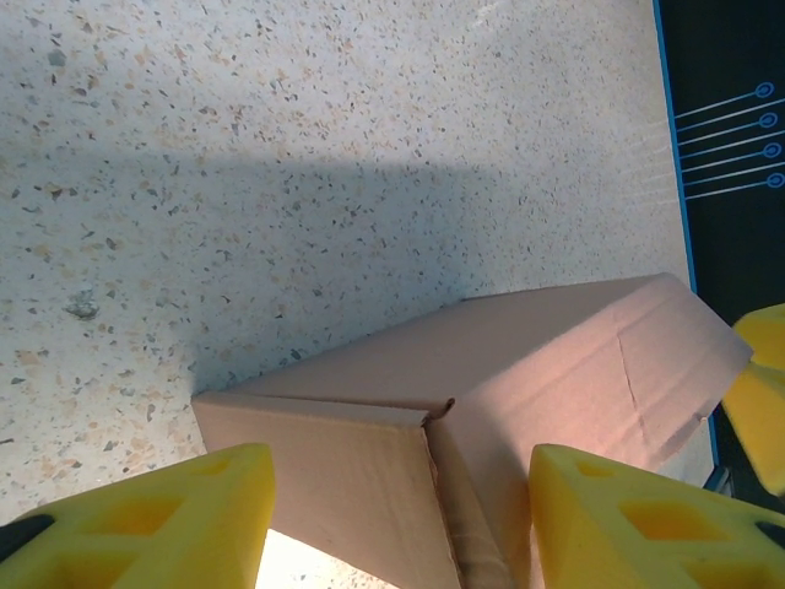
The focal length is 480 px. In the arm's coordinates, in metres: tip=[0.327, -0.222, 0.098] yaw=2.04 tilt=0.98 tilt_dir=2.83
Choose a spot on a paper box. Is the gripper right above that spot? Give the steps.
Paper box: pixel (401, 432)
Going straight down, the gripper lands at: (398, 469)
Gap right in the picture ≈ -0.005 m
Gap up in the picture ≈ 0.008 m
Picture right, in the arm's axes = (cos(yaw), sin(yaw)) = (cos(2.04), sin(2.04)) = (-0.452, 0.892)
Picture up, in the arm's axes = (-sin(yaw), cos(yaw)) = (-0.892, -0.452)
Move = gap right × picture right + gap up × picture up = -0.005 × (-0.452, 0.892) + 0.008 × (-0.892, -0.452) = (-0.005, -0.008) m
Target = tip + move = (0.327, -0.222) + (-0.005, -0.008) = (0.322, -0.230) m
Length of the move = √((-0.005)² + (-0.008)²) = 0.009 m
Lined up (within 0.02 m)? 0.009 < 0.02, so yes
